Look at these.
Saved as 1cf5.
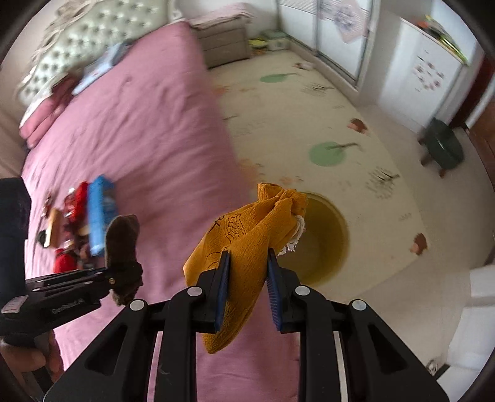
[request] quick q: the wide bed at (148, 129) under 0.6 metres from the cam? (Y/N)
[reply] Y
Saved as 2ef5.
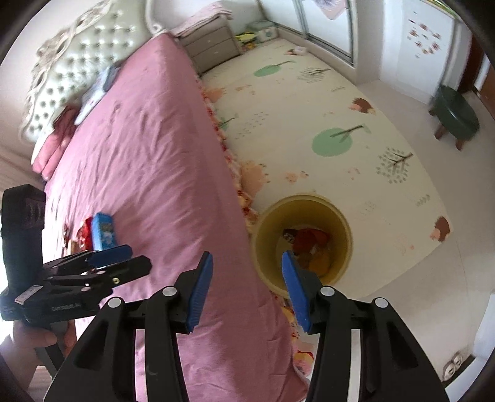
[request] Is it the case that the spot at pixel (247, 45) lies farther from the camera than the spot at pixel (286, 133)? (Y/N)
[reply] Y
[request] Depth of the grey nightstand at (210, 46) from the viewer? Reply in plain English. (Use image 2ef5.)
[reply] Somewhere near 1.095 metres.
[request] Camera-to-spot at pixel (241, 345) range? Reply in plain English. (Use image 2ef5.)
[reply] Maybe 0.243 metres.
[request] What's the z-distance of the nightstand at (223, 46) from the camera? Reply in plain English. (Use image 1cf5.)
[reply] Maybe 1.132 metres.
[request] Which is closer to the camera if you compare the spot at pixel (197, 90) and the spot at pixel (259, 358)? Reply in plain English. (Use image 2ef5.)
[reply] The spot at pixel (259, 358).
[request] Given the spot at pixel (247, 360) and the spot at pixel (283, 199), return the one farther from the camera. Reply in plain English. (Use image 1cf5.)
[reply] The spot at pixel (247, 360) sits farther back.
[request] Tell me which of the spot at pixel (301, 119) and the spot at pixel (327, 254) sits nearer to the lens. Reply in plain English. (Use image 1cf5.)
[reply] The spot at pixel (327, 254) is in front.
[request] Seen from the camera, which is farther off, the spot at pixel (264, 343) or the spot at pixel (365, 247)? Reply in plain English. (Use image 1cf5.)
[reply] It's the spot at pixel (365, 247).
